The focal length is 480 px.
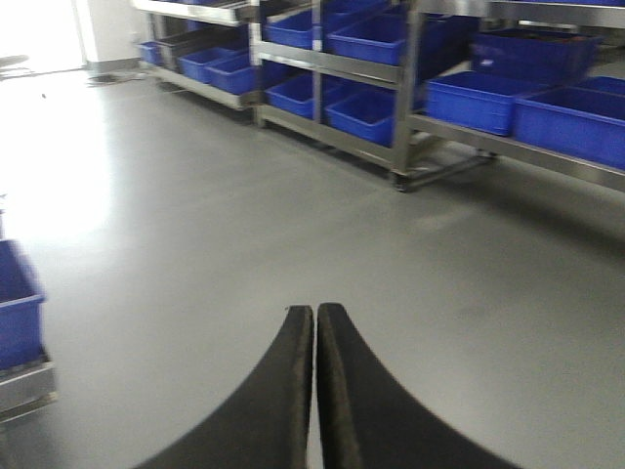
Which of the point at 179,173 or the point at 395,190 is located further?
the point at 179,173

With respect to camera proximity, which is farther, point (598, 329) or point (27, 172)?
point (27, 172)

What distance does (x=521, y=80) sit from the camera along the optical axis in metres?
2.183

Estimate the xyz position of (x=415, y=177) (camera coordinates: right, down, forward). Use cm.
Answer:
(55.0, -21.9, 257.2)

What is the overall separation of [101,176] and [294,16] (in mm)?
1560

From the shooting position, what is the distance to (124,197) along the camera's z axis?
2.406m

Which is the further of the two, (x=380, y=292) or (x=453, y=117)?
(x=453, y=117)

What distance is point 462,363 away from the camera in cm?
136.7

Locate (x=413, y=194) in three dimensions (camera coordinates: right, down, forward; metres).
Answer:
(0.502, -0.117, 2.391)

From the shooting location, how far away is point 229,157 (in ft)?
9.505

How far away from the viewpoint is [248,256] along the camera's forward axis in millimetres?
1892

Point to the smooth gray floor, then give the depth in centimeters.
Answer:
[245,196], 240.0 centimeters

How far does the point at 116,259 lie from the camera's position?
74.33 inches

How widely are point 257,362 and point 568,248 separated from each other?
4.331ft

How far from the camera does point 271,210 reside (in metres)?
2.262

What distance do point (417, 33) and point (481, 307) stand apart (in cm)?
120.9

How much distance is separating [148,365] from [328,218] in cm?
105.7

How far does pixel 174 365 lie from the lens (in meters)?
1.370

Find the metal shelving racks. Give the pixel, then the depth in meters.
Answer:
[410, 99], 2.249 meters
